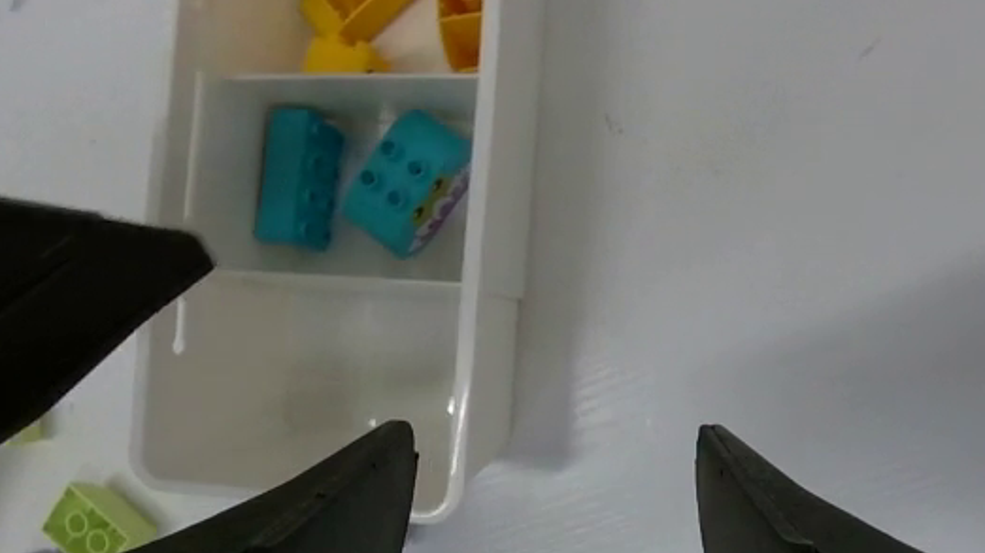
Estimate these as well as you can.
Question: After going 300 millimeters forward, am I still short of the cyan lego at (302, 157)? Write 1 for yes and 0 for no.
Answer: 0

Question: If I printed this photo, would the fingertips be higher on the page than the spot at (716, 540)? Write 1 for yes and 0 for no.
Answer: 1.

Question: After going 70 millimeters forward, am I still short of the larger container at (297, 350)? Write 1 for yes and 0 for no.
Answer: 1

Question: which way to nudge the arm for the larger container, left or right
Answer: Left.

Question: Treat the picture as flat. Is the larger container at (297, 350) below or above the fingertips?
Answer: Above.

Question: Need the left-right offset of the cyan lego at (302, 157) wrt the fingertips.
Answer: Left 127 millimeters.

